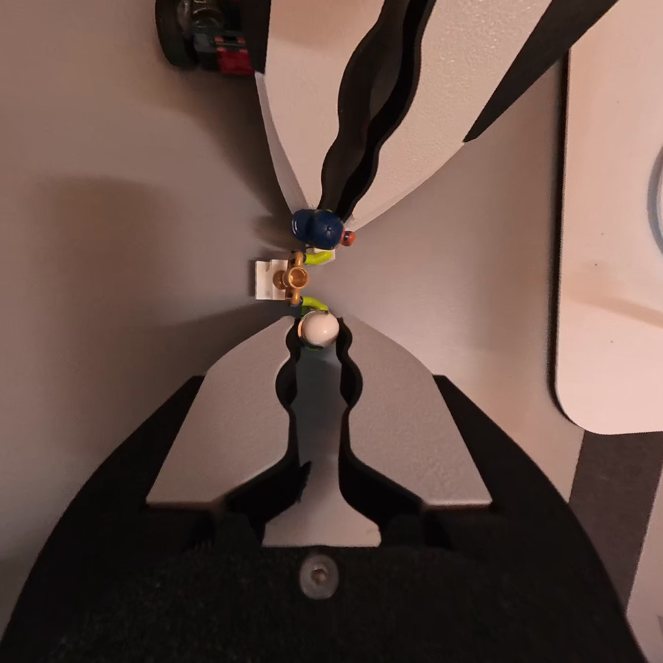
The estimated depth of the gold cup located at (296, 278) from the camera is 12.7cm.
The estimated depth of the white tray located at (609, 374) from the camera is 16.9cm.
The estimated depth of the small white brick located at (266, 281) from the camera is 14.2cm.
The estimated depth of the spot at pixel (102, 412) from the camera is 14.9cm.
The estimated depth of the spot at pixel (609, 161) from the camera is 16.0cm.
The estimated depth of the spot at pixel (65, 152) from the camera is 14.0cm.
